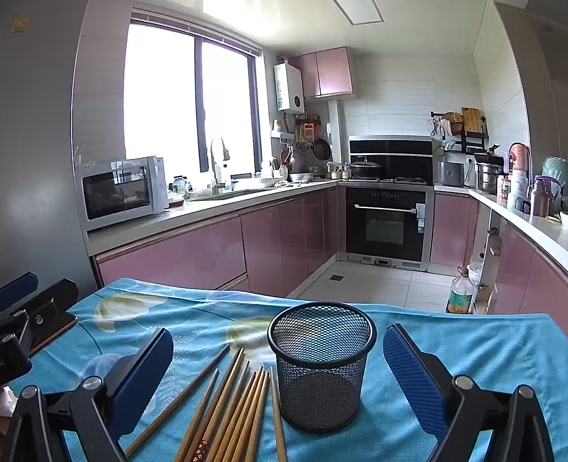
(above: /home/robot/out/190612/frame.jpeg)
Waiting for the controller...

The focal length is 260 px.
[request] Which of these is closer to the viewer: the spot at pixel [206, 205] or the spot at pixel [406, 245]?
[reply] The spot at pixel [206, 205]
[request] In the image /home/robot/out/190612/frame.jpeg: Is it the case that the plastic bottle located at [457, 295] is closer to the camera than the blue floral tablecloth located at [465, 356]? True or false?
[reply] False
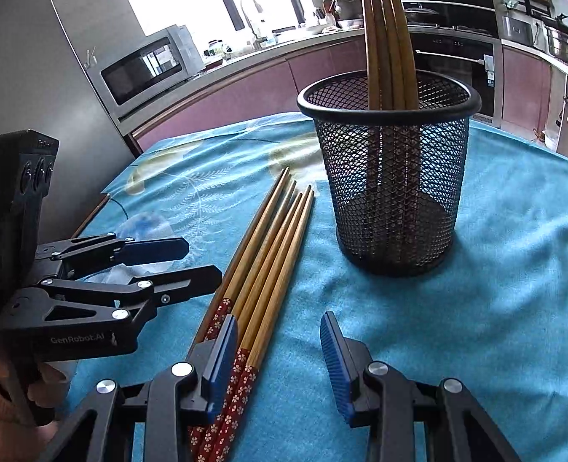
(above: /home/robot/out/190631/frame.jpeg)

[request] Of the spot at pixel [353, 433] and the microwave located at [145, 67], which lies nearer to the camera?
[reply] The spot at pixel [353, 433]
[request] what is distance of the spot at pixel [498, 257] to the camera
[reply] 0.12 m
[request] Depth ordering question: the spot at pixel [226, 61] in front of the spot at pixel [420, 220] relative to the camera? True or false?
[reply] False
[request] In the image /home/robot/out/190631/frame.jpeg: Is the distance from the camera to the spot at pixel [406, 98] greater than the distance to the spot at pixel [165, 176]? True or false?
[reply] False
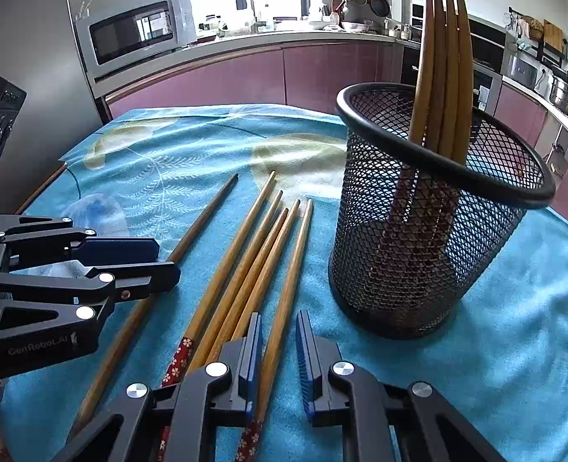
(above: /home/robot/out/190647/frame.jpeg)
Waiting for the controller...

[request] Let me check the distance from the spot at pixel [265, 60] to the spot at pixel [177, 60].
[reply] 0.38 m
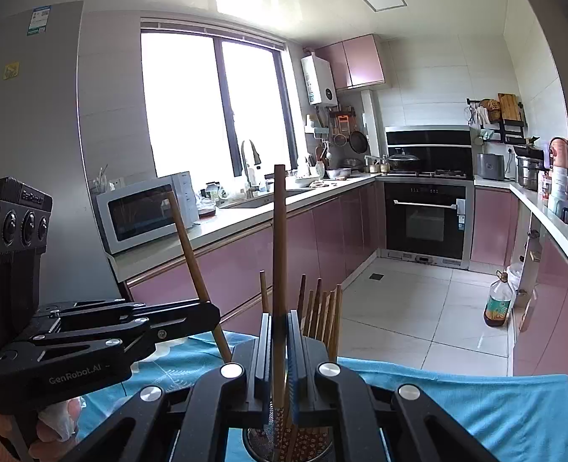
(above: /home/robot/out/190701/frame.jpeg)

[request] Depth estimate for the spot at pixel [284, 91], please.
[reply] 2.28 m
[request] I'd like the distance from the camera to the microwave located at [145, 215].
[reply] 0.94 m
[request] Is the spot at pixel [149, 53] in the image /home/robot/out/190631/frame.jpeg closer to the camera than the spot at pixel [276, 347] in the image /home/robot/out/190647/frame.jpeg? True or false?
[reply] False
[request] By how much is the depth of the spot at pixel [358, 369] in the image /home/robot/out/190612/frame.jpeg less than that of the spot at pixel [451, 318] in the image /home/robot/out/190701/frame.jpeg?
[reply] 1.19 m
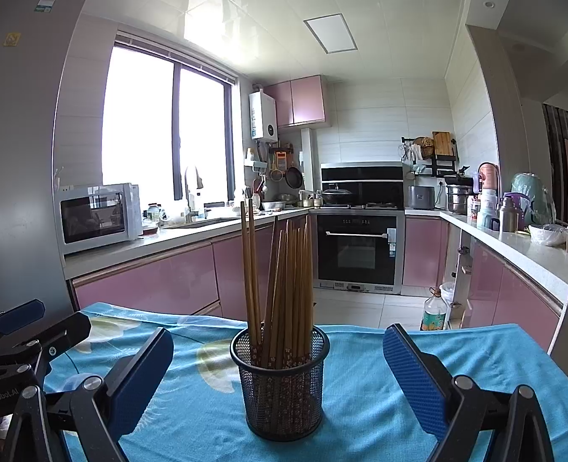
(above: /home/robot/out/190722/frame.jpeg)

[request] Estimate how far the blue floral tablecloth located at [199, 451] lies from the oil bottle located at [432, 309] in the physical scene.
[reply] 1.66 m
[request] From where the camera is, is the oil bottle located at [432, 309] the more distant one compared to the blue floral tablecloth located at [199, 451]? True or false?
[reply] True
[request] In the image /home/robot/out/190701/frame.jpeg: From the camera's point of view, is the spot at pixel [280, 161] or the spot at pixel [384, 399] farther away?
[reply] The spot at pixel [280, 161]
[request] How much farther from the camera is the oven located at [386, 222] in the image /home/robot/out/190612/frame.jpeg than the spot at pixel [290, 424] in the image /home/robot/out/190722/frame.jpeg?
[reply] 2.04 m
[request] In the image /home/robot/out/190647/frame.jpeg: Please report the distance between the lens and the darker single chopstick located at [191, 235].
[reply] 0.17 m
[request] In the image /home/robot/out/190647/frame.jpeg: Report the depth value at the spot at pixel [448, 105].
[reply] 0.09 m
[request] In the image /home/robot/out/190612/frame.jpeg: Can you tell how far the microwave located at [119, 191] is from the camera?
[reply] 0.87 m
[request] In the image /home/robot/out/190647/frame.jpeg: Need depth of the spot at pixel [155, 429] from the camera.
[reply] 0.05 m
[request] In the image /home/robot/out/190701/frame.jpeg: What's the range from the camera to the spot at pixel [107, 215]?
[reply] 0.83 m
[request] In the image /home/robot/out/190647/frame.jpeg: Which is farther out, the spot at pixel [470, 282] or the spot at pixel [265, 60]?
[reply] The spot at pixel [265, 60]
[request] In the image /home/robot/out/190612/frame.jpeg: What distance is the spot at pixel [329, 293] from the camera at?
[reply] 1.91 m
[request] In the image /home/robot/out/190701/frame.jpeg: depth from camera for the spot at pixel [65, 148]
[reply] 0.48 m
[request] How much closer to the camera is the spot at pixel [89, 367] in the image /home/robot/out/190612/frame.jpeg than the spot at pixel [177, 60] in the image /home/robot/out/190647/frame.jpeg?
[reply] 0.36 m
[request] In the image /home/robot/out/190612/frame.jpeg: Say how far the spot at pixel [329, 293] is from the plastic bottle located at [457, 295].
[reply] 0.95 m
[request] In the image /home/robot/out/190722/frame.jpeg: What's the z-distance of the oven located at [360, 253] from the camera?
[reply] 2.33 m
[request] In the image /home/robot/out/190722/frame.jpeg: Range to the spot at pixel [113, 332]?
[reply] 0.38 m
